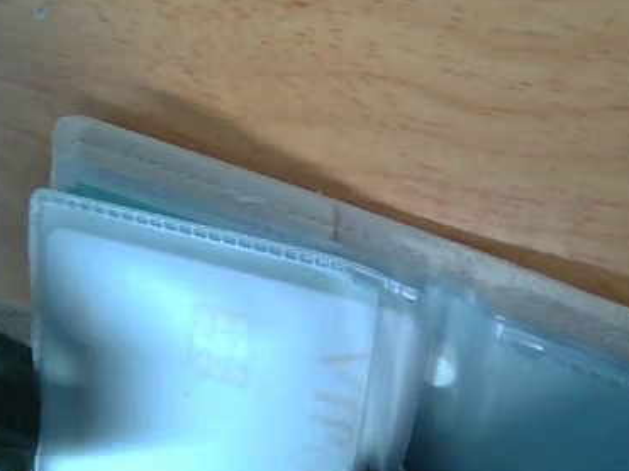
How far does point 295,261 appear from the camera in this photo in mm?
89

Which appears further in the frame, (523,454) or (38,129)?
(38,129)

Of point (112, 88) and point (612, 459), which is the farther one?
point (112, 88)

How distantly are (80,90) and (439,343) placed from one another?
0.259 feet

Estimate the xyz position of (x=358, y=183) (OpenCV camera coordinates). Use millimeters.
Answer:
(6, -7, 91)

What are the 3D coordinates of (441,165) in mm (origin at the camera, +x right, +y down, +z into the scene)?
(16, -9, 83)

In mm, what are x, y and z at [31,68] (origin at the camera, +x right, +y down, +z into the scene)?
(-52, -30, 129)

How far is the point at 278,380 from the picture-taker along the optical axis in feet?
0.31

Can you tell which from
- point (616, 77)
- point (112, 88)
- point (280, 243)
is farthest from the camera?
point (112, 88)

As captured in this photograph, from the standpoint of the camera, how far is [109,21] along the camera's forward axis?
0.11 m

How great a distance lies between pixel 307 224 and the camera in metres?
0.09

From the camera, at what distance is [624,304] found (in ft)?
0.24

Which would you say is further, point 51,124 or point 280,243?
point 51,124

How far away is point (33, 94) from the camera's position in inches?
5.13

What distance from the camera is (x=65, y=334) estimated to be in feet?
0.37

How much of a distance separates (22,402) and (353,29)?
0.08 meters

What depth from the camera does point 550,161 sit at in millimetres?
75

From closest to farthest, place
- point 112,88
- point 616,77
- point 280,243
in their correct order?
point 616,77
point 280,243
point 112,88

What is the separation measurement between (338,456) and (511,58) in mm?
57

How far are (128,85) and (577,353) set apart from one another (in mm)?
83

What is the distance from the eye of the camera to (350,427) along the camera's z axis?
0.09 m

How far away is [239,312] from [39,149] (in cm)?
6.2
